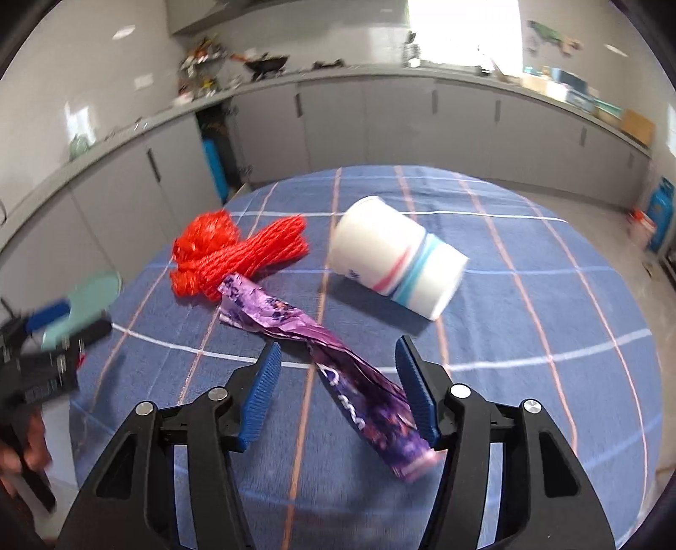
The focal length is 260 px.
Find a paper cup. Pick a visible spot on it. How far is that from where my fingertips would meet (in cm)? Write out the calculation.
Where the fingertips would meet: at (336, 350), depth ≈ 12.9 cm
Paper cup: at (379, 247), depth ≈ 17.0 cm
Ahead = object depth - fingertip depth = 17.0 - 12.9 = 4.1 cm
Right of the fingertips ≈ 2.8 cm
Down from the fingertips ≈ -5.7 cm
Straight-line distance = sqrt(ahead^2 + right^2 + down^2) = sqrt(4.1^2 + 2.8^2 + (-5.7)^2) = 7.6 cm
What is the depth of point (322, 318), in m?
0.195
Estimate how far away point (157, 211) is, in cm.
87.0
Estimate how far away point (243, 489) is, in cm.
10.7
